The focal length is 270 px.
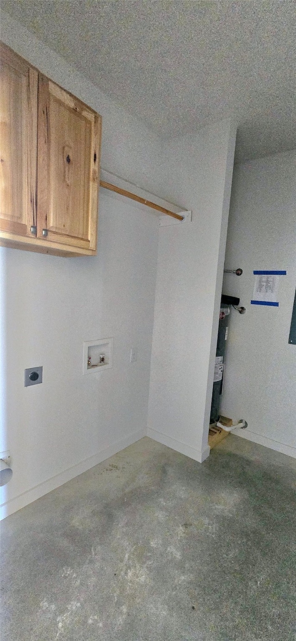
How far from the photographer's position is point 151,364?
265 cm

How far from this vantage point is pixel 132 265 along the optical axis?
89.0 inches

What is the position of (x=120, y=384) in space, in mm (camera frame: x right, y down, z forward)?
(-237, 549, 2320)

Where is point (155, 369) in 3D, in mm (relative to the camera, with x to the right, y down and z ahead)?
(74, 475, 2617)

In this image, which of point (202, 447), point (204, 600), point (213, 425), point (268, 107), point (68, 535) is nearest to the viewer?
point (204, 600)

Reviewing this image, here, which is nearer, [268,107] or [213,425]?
[268,107]

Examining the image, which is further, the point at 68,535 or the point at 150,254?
the point at 150,254

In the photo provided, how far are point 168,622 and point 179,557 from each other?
304 millimetres

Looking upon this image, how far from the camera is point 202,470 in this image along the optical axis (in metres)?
2.20

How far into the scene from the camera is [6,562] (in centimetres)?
136

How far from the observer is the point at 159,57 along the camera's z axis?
60.8 inches

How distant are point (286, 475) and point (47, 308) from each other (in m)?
2.29

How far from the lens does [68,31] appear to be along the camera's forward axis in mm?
1445

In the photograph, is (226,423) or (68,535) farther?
(226,423)

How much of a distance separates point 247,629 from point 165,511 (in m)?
0.68

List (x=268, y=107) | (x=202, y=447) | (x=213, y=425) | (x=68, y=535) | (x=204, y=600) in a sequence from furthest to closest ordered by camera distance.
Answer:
(x=213, y=425) > (x=202, y=447) > (x=268, y=107) > (x=68, y=535) > (x=204, y=600)

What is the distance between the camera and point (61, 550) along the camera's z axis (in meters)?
1.45

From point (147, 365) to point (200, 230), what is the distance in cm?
131

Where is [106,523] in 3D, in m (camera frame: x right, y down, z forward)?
(-0.25, 1.23, 1.63)

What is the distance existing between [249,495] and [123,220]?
226cm

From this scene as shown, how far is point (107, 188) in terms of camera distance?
1.69m

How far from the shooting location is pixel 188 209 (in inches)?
89.8

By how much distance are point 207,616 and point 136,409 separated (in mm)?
1483
